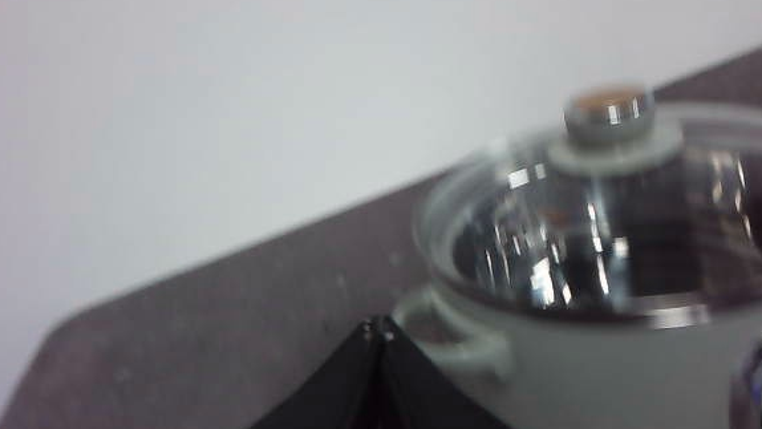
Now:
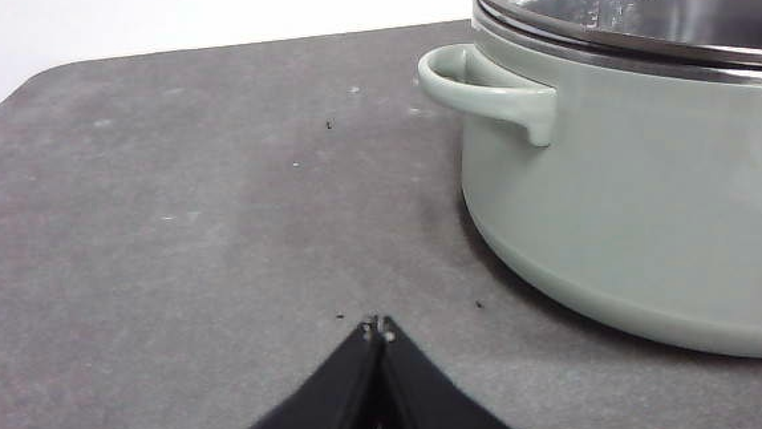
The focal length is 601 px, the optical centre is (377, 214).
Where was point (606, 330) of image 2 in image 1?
out of view
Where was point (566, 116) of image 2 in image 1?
[519, 353]
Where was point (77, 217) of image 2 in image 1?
out of view
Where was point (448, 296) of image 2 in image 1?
out of view
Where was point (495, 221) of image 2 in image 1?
hidden
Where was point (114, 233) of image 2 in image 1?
out of view
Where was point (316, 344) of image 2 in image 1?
out of view
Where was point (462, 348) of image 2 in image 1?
out of view
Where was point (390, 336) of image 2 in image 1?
on the gripper
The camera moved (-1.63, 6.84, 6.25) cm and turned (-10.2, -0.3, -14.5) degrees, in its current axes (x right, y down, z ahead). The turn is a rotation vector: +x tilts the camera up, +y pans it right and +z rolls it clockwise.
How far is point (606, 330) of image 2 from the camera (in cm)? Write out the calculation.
In image 1: out of view, so can't triangulate
Depth: about 28.6 cm
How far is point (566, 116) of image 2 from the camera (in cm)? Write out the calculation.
In image 1: (519, 353)
Lens distortion: small
Without the rotation = (519, 353) rotated by (10.2, 0.3, 14.5) degrees = (493, 275)
Parallax in y = 275 - 116 = 159 px
Pixels from centre = 275 - 214 = 61 px
Depth = (focal length * move down - pixels from centre * move ahead) / parallax = (601 * 6.84 - 61 * 6.25) / 159 = (4110.84 - 381.25) / 159 = 3729.59 / 159 = 23.5 cm
